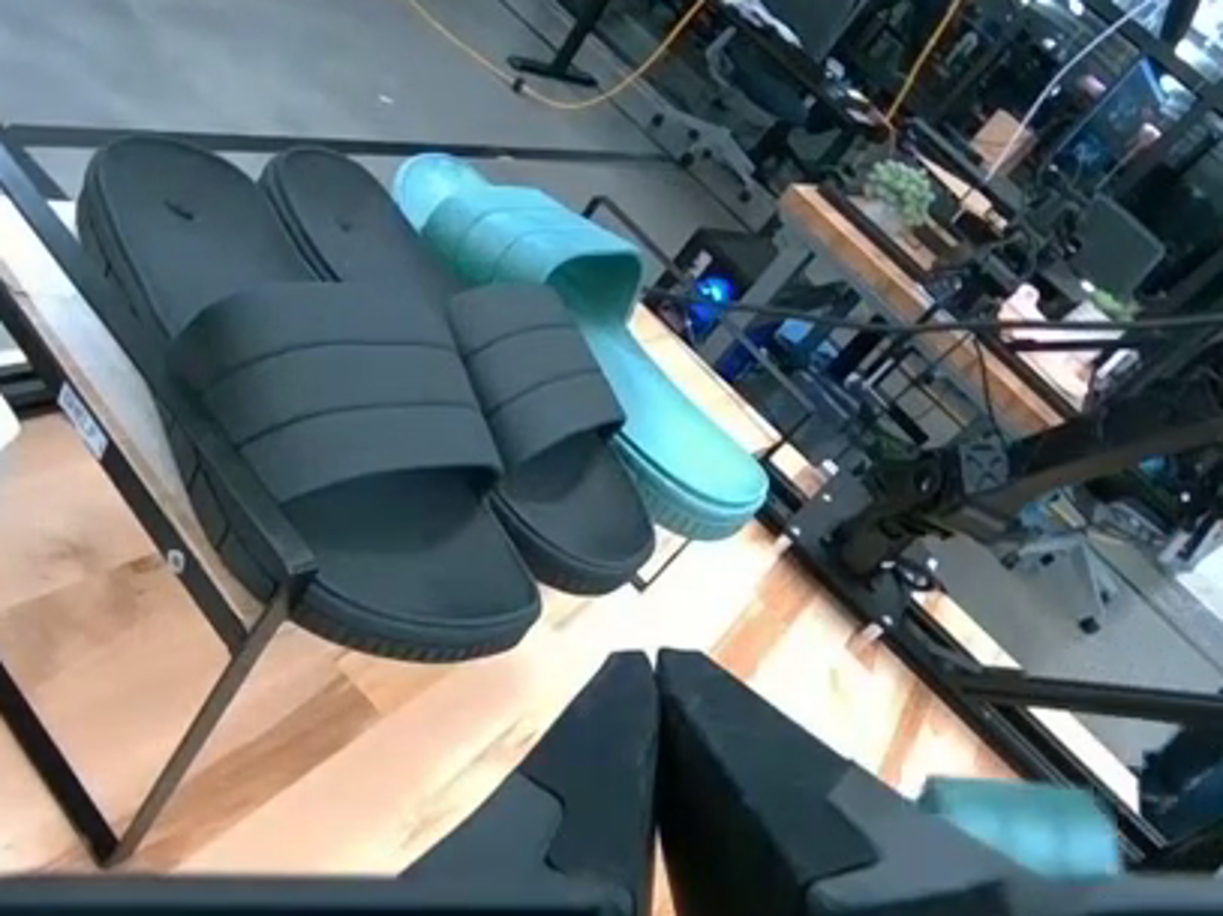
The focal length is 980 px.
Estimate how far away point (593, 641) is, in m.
0.62
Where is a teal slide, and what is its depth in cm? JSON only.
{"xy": [509, 238], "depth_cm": 44.1}
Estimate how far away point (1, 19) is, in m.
2.28
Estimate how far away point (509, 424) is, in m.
0.36
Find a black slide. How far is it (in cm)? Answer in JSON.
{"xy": [295, 364], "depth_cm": 29.0}
